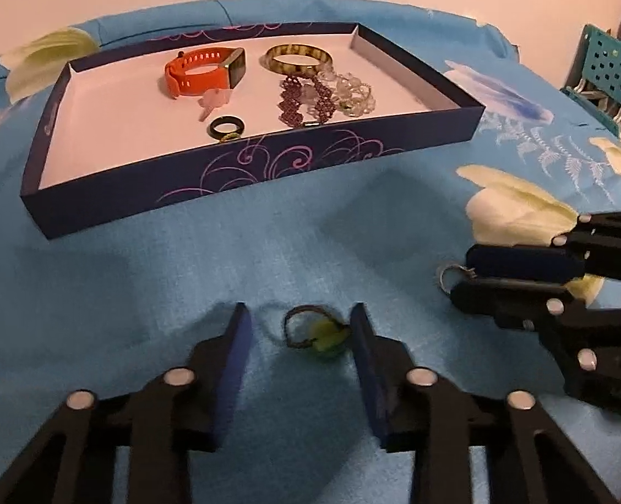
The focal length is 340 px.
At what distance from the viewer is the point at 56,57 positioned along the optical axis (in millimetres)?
239

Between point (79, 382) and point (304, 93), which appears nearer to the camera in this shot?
point (79, 382)

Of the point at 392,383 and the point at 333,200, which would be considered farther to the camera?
the point at 333,200

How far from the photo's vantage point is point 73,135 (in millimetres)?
183

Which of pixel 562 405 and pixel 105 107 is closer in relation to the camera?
pixel 562 405

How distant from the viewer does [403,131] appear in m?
0.194

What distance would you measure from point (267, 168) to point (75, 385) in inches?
5.41

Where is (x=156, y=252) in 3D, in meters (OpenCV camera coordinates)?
(-0.070, 0.001, 0.143)

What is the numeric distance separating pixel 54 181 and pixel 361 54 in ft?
1.017

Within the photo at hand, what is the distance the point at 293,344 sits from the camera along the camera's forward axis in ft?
0.413

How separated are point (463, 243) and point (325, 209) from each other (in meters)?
0.077

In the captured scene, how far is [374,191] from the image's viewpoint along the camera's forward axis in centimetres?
18.4

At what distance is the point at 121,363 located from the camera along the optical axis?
110mm

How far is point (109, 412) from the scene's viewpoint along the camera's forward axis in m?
0.065

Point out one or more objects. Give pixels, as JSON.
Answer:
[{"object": "green-stone ring", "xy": [314, 337]}]

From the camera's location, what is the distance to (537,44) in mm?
543

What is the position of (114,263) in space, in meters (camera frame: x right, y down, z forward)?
(-0.089, 0.007, 0.135)

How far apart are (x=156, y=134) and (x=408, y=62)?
0.741 ft
